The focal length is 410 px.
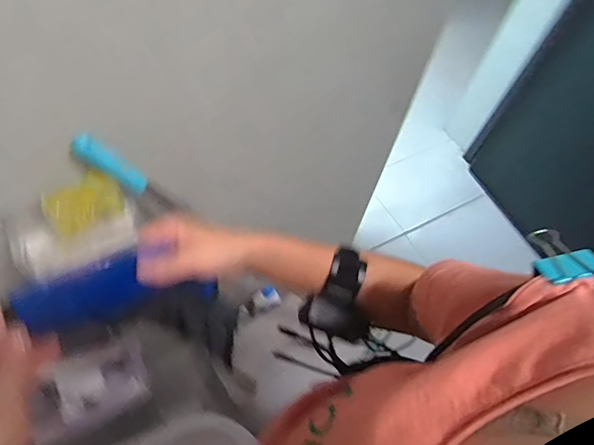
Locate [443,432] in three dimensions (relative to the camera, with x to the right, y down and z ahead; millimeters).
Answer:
(81, 117, 238)

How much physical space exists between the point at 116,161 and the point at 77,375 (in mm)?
566

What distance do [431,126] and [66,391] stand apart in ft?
5.940

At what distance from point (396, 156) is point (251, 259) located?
5.743 feet

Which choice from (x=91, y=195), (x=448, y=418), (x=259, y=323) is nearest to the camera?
(x=448, y=418)

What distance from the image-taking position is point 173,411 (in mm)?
1333

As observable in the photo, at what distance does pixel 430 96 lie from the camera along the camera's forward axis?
6.306ft

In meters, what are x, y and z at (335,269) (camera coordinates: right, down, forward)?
(0.039, 0.049, 0.435)

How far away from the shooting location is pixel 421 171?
203.0 cm

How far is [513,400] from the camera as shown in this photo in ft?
0.737

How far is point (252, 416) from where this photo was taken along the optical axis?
47.09 inches

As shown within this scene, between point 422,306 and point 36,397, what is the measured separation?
0.870 metres

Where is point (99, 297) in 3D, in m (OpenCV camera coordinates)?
(-0.192, 0.073, 0.386)

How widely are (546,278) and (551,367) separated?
5.2 cm

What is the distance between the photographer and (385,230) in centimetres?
179.3

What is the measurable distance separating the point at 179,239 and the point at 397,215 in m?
1.840

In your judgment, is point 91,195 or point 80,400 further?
point 80,400

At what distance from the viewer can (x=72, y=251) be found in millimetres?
560

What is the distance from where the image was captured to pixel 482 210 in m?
1.757

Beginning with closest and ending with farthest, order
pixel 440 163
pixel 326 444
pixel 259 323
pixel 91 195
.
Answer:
pixel 326 444 → pixel 91 195 → pixel 259 323 → pixel 440 163

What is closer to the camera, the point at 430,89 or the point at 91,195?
the point at 91,195

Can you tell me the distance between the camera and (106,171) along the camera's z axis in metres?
0.547
